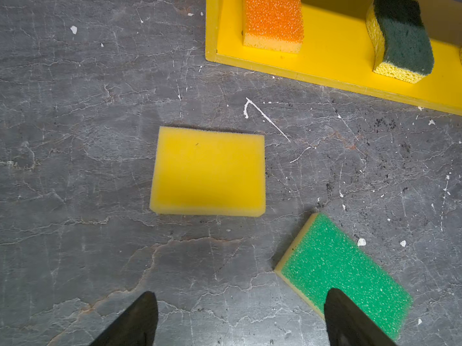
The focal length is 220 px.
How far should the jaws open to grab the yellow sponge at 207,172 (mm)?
97 mm
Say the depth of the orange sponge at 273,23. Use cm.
24.7 cm
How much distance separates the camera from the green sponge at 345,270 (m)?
0.201 m
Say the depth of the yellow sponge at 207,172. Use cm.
19.1 cm
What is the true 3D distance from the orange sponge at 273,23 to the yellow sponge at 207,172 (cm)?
18.3 cm
